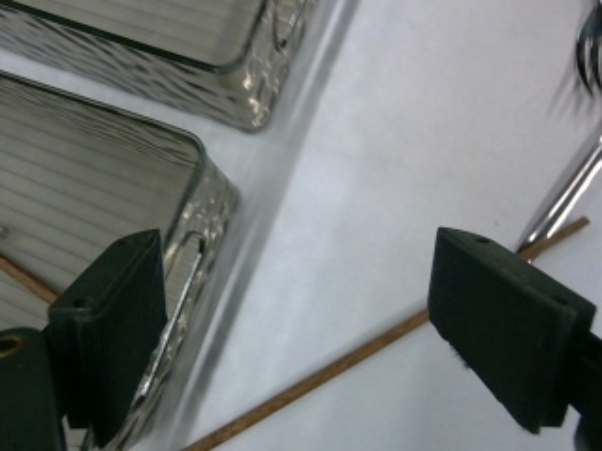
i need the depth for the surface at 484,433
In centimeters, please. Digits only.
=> 20.6
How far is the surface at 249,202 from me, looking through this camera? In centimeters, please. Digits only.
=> 22.6
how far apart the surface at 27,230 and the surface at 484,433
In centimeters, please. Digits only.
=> 27.3
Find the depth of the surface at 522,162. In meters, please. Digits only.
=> 0.221
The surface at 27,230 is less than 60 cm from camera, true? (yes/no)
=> Yes.
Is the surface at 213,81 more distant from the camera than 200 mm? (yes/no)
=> No.
